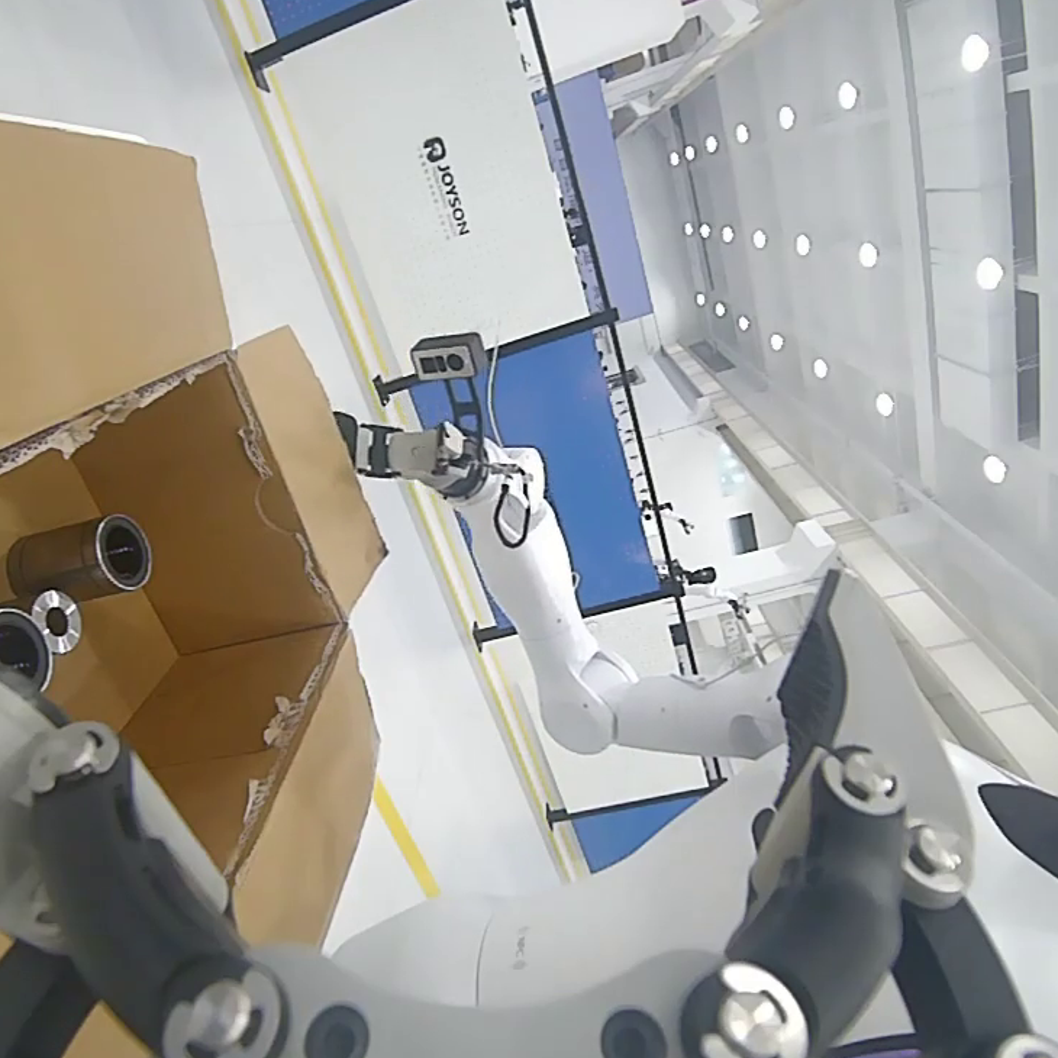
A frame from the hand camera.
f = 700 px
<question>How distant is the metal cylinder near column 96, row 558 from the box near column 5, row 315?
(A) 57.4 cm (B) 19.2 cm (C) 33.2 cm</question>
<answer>B</answer>
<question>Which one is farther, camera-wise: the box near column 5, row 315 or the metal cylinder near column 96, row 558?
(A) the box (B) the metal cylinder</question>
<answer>B</answer>
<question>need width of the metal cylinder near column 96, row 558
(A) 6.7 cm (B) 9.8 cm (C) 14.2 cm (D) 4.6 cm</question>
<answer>D</answer>
